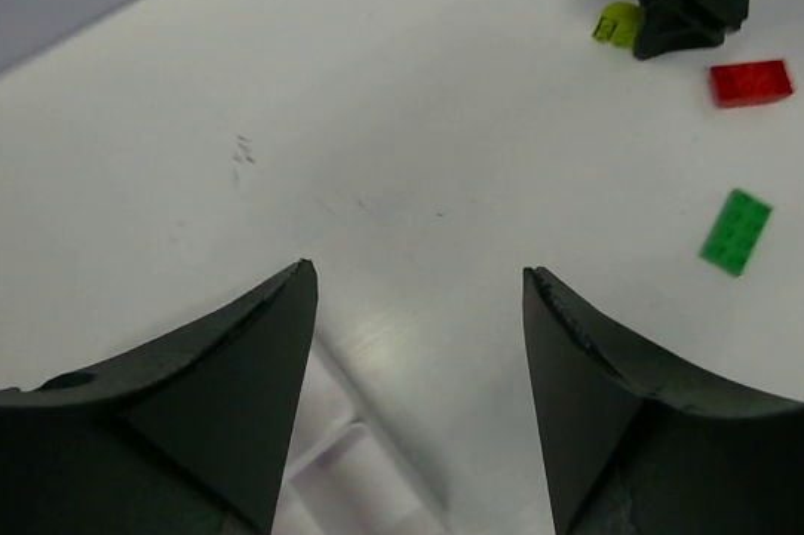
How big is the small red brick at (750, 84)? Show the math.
Physical span ≈ 6.6 cm
Opposite edges: (712, 88), (790, 80)
Span in the image = √((790 - 712)² + (88 - 80)²) = 78 px
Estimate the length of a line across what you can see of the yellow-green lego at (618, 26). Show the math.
Physical span ≈ 3.3 cm
Opposite edges: (612, 43), (626, 4)
Span in the image = √((626 - 612)² + (43 - 4)²) = 41 px
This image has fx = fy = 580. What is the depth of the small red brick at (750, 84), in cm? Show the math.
Depth = focal length · physical span / span in the image = 580 · 6.6 / 78 = 49.1 cm
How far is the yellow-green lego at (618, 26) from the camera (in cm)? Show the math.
Depth = focal length · physical span / span in the image = 580 · 3.3 / 41 = 46.7 cm
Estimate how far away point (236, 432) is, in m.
0.094
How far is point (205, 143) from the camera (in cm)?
46.0
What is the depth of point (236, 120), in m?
0.466
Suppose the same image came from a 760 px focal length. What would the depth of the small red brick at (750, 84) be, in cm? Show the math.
Depth = focal length · physical span / span in the image = 760 · 6.6 / 78 = 64.3 cm
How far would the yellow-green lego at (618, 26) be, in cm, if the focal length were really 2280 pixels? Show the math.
Depth = focal length · physical span / span in the image = 2280 · 3.3 / 41 = 183.5 cm
